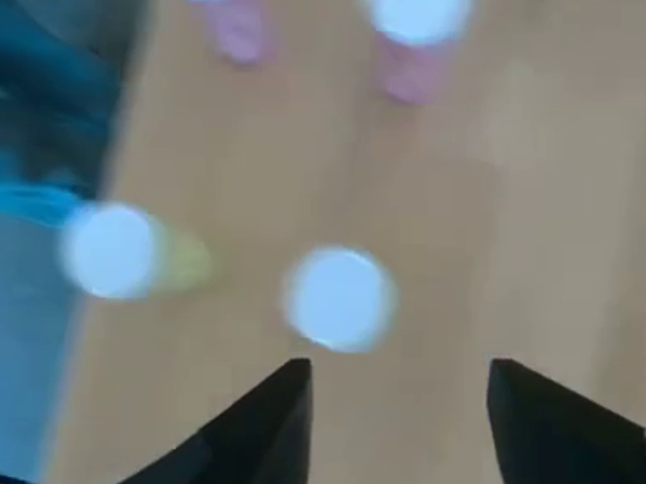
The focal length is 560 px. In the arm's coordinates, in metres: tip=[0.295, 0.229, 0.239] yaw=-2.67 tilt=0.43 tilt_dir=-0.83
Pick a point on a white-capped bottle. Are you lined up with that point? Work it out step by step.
White-capped bottle: pixel (340, 298)
Where the gripper would land: (401, 347)
Gap right in the picture ≈ -0.016 m
Gap up in the picture ≈ 0.016 m
Picture right, in the arm's axes = (cos(yaw), sin(yaw)) = (cos(-2.67), sin(-2.67)) = (-0.891, -0.454)
Picture up, in the arm's axes = (-sin(yaw), cos(yaw)) = (0.454, -0.891)
Move = gap right × picture right + gap up × picture up = -0.016 × (-0.891, -0.454) + 0.016 × (0.454, -0.891) = (0.022, -0.007) m
Target = tip + move = (0.295, 0.229) + (0.022, -0.007) = (0.317, 0.222) m
Distance to move = √(0.022² + (-0.007)²) = 0.023 m
Lined up (within 0.02 m)? 0.023 ≥ 0.02, so no
